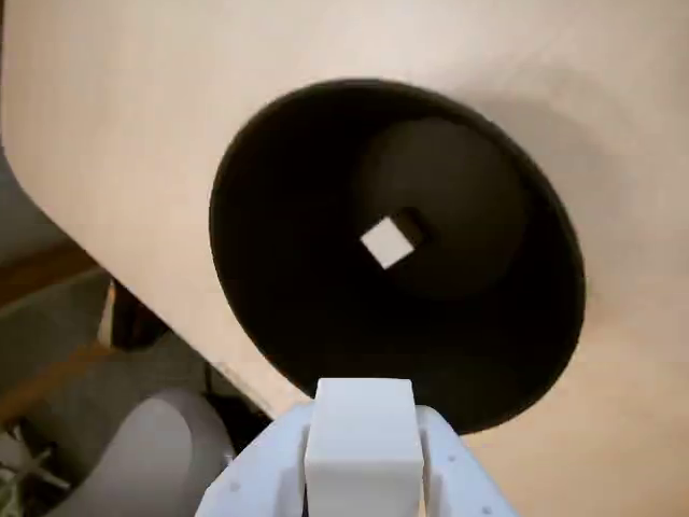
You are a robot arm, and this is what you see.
Q1. Need depth of the surface at (492, 209) from the camera. Give it in centimetres. Just the number.
A1. 21.1

Q2. From where this photo was taken, how far away is the surface at (506, 163)? Give it in centimetres. Just the number.
A2. 20.0

Q3. Estimate how far the surface at (492, 209) lies from the surface at (506, 163) in the physical scene. Give it in centimetres. Just the number.
A3. 2.5

